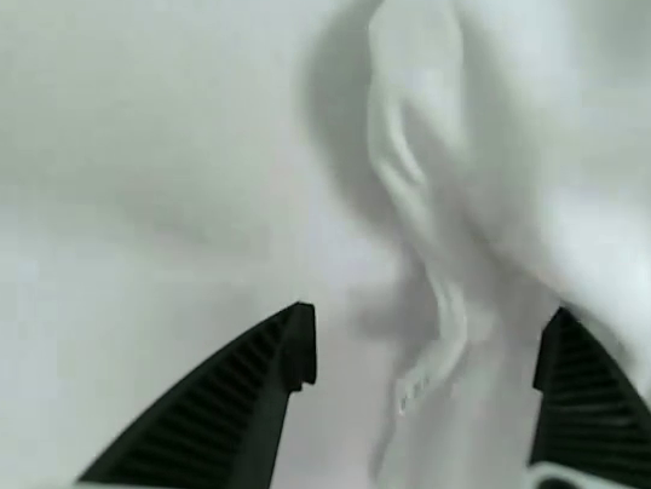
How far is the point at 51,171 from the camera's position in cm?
13.4

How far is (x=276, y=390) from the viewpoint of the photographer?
0.360 feet

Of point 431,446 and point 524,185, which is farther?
point 431,446

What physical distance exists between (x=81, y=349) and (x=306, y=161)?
0.266 feet

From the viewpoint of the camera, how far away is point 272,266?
5.71 inches

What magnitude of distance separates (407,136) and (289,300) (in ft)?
0.186

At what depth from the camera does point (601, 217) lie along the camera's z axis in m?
0.120

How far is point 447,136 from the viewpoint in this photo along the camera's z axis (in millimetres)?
117

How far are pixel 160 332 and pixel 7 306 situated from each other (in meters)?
0.039

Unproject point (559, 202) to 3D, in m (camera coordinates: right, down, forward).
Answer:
(0.051, -0.009, 0.117)

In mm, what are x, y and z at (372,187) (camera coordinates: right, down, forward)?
(12, -15, 138)

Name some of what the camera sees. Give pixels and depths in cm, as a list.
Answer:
- small label (414, 392): 15.1 cm
- white shirt (541, 195): 11.6 cm

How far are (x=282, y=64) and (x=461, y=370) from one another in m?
0.089

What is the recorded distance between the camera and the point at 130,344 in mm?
153

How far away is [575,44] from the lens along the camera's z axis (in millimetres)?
113

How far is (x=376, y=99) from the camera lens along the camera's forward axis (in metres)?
0.116

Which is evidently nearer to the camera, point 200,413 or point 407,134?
point 200,413

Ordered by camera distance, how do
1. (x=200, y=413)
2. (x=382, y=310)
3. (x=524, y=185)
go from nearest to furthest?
(x=200, y=413), (x=524, y=185), (x=382, y=310)
